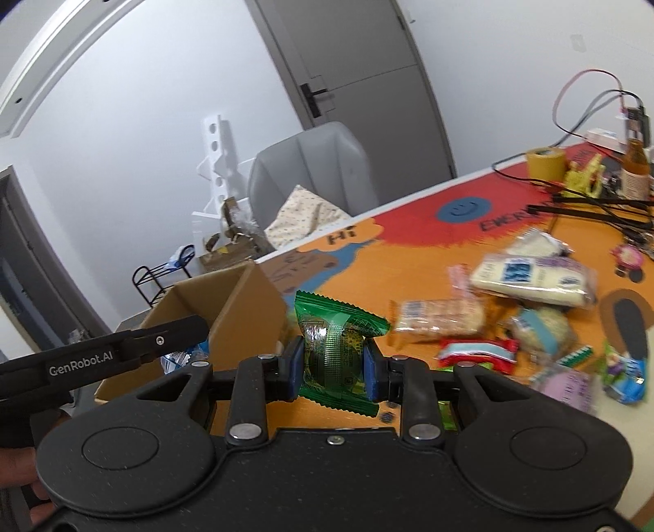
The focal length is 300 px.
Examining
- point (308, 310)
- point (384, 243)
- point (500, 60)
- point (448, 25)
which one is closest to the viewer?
point (308, 310)

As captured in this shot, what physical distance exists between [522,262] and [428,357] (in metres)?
0.132

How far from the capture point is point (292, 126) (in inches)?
70.61

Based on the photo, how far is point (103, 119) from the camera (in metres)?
1.561

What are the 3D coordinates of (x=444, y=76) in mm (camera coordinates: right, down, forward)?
(623, -1111, 1425)

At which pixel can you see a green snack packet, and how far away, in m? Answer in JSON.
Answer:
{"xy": [335, 351], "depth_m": 0.128}

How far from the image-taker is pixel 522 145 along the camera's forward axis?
1031 millimetres

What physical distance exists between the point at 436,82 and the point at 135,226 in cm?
238.1

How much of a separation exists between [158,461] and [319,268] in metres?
0.453

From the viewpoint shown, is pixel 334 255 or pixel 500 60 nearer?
pixel 334 255

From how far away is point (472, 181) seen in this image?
1.789 ft

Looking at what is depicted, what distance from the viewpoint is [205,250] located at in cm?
184.4

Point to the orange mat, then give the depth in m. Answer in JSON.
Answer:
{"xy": [408, 262], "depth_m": 0.411}

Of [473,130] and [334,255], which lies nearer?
[334,255]

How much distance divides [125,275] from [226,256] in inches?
47.51

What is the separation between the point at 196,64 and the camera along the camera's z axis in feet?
4.940

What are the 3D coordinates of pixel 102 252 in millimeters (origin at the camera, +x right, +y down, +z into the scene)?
(-2010, -153, 2078)

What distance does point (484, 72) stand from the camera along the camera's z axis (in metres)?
1.018

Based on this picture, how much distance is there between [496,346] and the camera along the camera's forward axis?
0.751 feet
